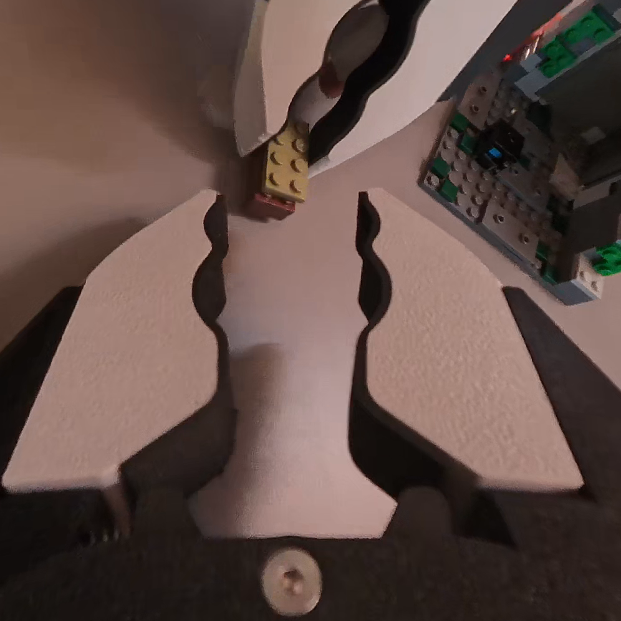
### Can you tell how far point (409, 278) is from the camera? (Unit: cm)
Maybe 9.6 centimetres.

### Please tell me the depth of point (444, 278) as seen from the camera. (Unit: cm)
Close to 9.7 centimetres.

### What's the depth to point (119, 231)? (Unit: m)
It's about 0.156 metres away.

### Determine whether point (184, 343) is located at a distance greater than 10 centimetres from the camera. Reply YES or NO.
NO

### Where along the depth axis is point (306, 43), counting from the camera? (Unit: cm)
I'd estimate 13.5 centimetres.

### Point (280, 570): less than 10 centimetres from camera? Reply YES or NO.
YES

